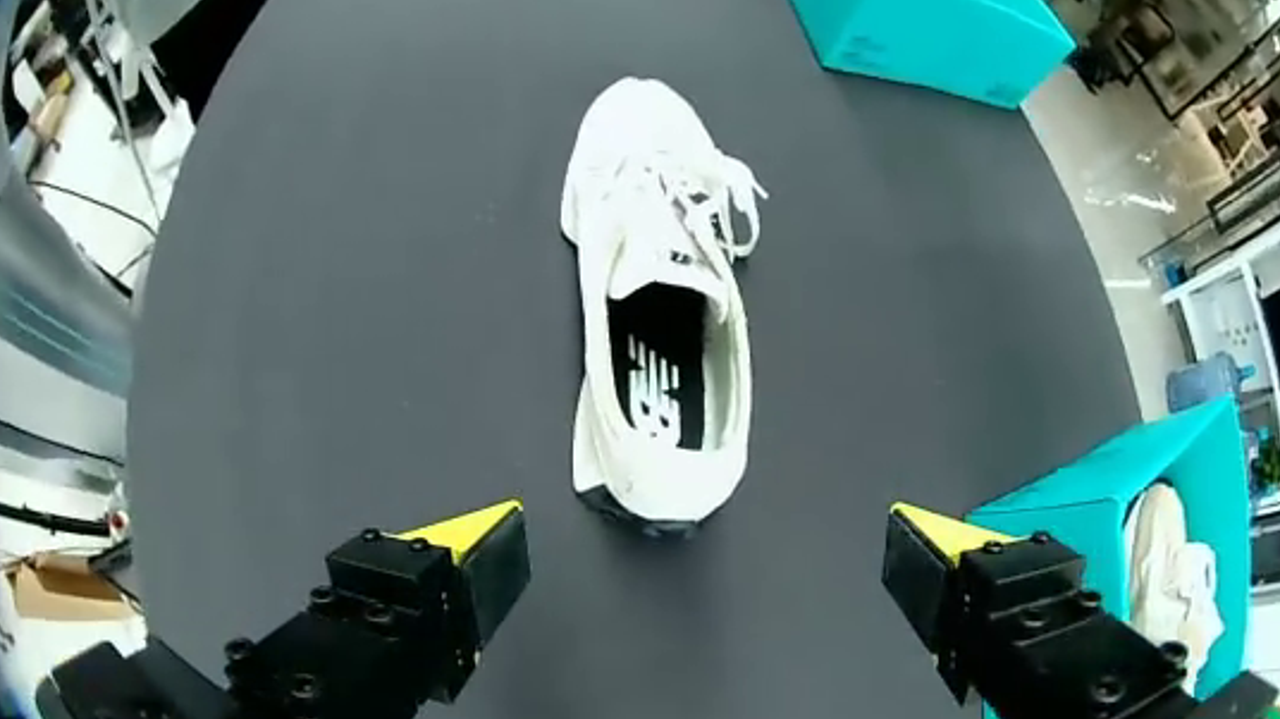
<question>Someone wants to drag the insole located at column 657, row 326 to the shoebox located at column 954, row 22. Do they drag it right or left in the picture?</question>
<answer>right</answer>
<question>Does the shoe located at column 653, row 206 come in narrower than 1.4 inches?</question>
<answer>no</answer>
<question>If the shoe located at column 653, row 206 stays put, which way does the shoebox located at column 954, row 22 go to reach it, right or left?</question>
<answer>left</answer>
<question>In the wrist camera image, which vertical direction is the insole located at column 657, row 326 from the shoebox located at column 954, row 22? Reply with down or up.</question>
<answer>down</answer>
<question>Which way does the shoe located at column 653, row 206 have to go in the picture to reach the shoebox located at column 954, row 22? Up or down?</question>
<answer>up</answer>
